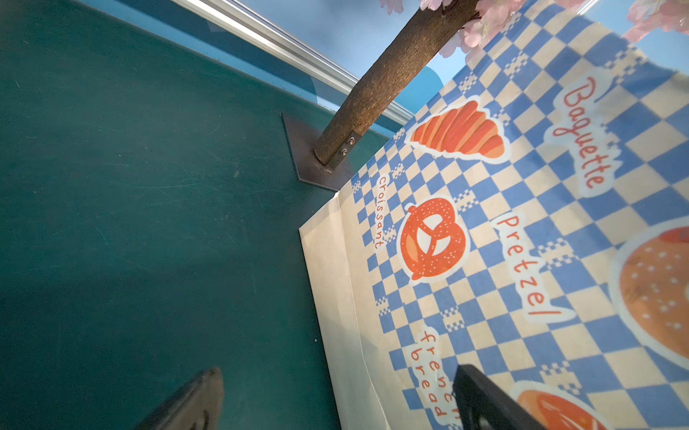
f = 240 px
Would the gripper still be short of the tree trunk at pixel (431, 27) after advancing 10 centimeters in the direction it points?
Yes

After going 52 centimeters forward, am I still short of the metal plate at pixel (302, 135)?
No

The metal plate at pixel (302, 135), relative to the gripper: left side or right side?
Left

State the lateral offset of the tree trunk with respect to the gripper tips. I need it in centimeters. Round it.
Right 11 centimeters

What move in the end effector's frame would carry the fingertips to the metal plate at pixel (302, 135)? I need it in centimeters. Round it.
Left 6 centimeters; up 4 centimeters; forward 37 centimeters

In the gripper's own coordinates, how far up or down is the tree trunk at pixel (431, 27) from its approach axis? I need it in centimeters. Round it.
Up 16 centimeters

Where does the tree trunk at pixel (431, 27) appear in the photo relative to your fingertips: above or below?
Above

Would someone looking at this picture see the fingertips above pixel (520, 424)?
Yes

